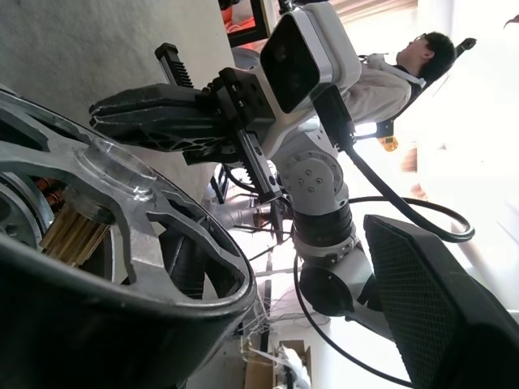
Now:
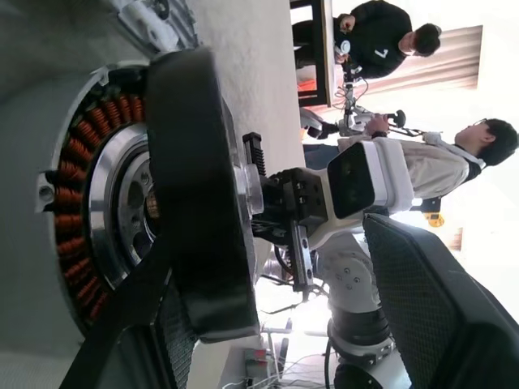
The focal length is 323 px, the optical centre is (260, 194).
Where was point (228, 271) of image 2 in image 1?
moved
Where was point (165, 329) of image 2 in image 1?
on the gripper
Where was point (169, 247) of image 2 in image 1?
on the gripper
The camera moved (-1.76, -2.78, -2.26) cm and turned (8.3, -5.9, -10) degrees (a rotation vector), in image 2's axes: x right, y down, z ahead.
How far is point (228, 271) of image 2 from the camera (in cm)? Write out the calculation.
Same point in image 1: it moved, so can't triangulate
Estimated depth ≈ 6.9 cm
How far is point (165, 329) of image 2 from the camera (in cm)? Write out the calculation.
Same point in image 1: it moves with the camera, so can't triangulate
Estimated depth ≈ 6.2 cm
